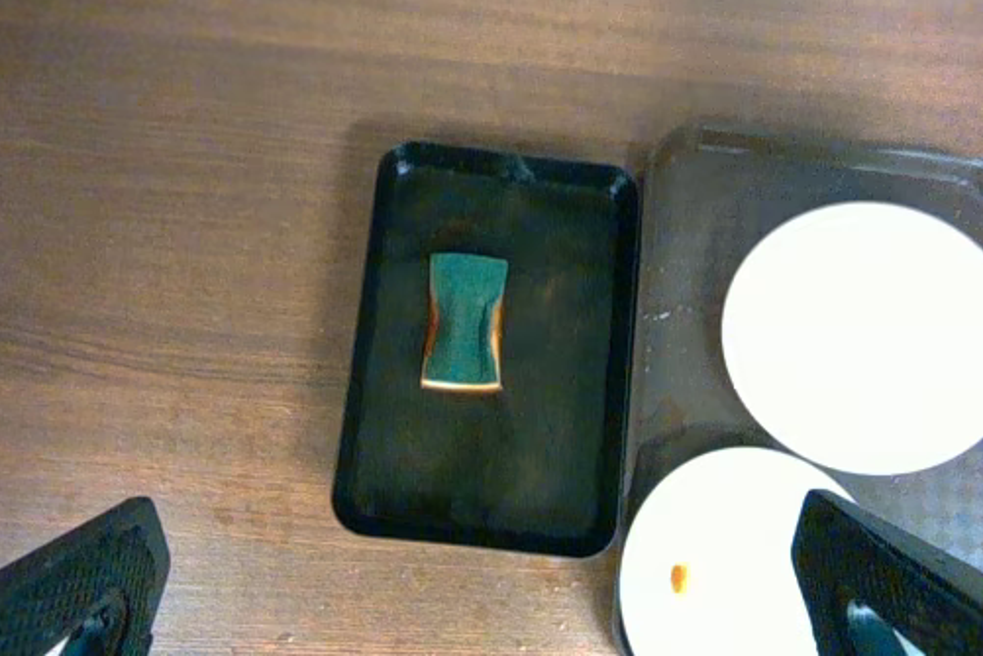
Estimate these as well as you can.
Q: Does the end effector need a leftward or rightward shift to align with the sponge?
a: right
b: left
A: b
Q: Determine the axial distance between the fingertips and the sponge.
a: 0.149 m
b: 0.098 m
c: 0.227 m
d: 0.345 m
A: d
